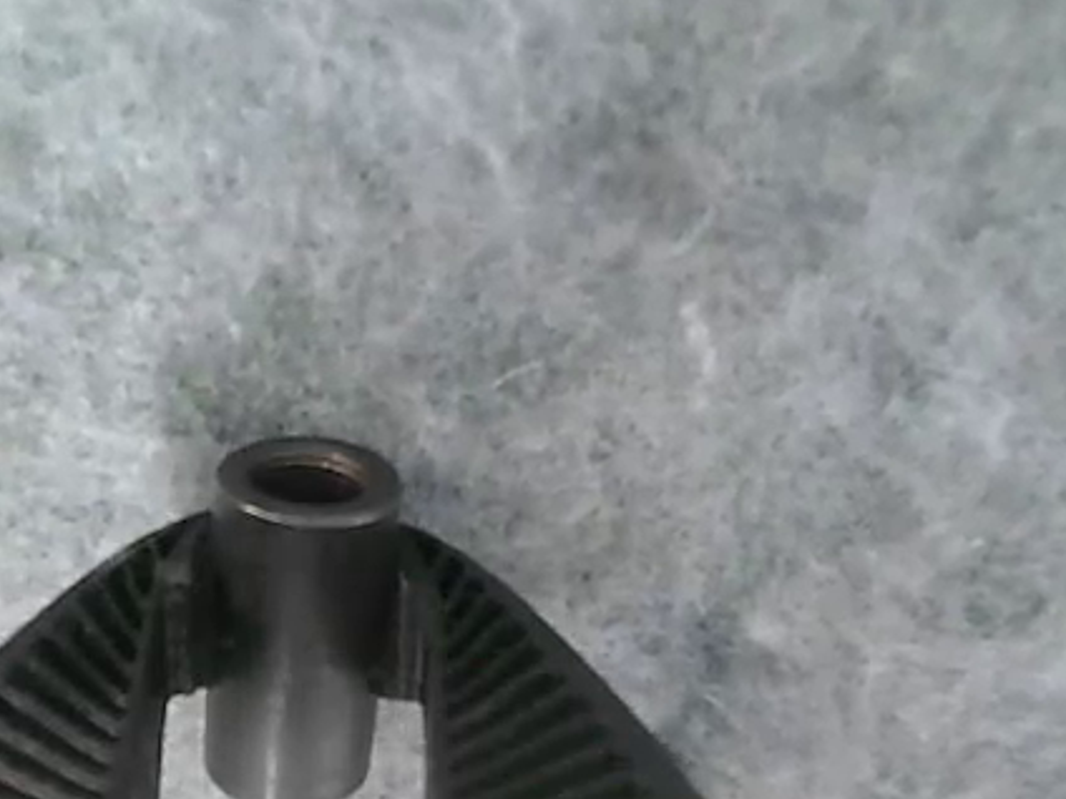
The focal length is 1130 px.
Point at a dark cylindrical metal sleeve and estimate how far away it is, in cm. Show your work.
Pixel: (305, 511)
Edge pixels: (230, 622), (388, 626)
Apparent span = sqrt((388 - 230)^2 + (626 - 622)^2) = 158 px
True span: about 1.6 cm
Distance from the camera = focal length * true span / apparent span = 1130 * 1.6 / 158 = 11.4 cm
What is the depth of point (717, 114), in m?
0.11
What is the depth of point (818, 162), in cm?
10.9
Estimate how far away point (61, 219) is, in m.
0.11
